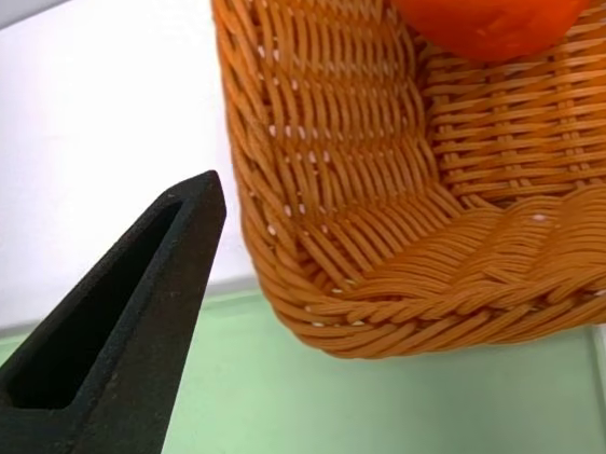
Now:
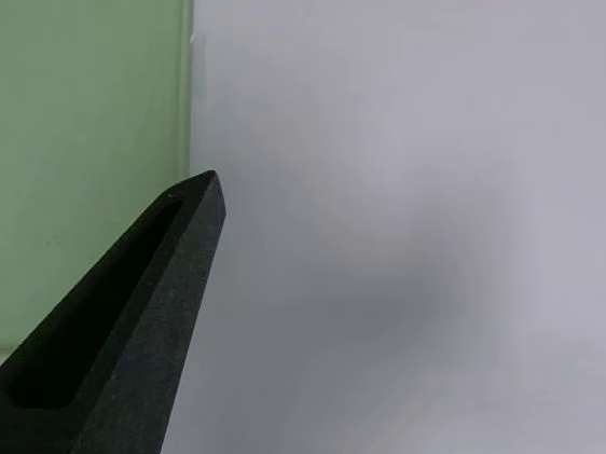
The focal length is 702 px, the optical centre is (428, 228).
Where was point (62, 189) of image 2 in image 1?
out of view
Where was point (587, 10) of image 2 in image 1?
out of view
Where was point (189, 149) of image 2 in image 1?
out of view
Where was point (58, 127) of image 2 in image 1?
out of view
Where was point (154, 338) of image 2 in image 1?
on the gripper
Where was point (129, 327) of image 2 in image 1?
on the gripper
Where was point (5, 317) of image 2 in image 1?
out of view
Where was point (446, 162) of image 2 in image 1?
out of view
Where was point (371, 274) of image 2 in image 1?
out of view
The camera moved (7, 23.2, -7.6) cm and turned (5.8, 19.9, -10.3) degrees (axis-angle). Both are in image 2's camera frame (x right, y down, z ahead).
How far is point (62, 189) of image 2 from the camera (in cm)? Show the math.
In image 1: out of view, so can't triangulate
Depth ≈ 29.6 cm
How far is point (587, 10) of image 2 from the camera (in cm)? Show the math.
In image 1: out of view, so can't triangulate
Depth ≈ 31.8 cm
